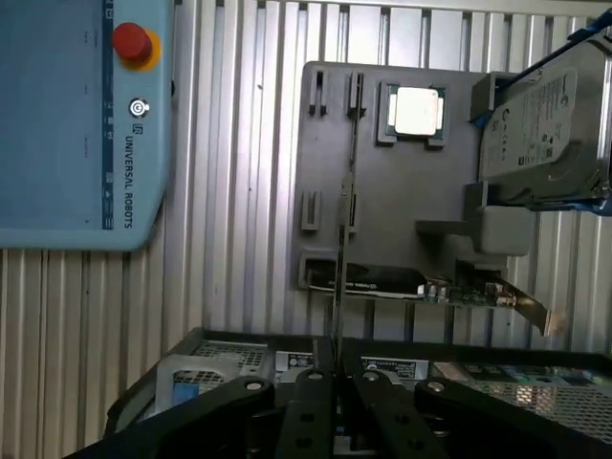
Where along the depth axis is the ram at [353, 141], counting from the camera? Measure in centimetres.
35.4 centimetres
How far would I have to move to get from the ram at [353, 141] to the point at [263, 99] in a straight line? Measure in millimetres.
96 millimetres
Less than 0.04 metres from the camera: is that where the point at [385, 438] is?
No
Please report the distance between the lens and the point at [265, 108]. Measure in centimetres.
36.3 centimetres
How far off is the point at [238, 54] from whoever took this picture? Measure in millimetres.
365 millimetres
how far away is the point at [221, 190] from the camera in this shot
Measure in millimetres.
364 millimetres
